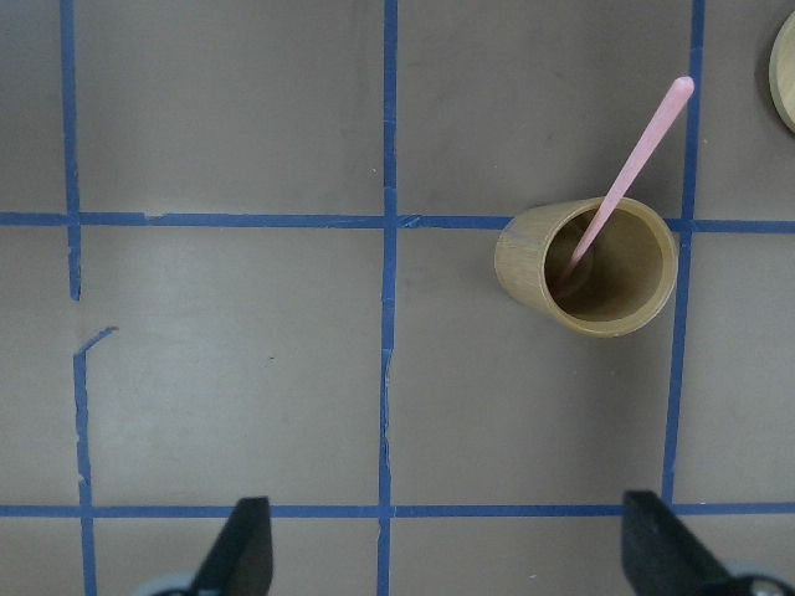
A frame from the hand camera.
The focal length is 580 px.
Right now, the pale-pink chopstick seen at x=627, y=174 is 21.2 cm from the gripper tips.
Right now, the tan bamboo cylinder seen at x=590, y=266 is 32.8 cm from the gripper tips.
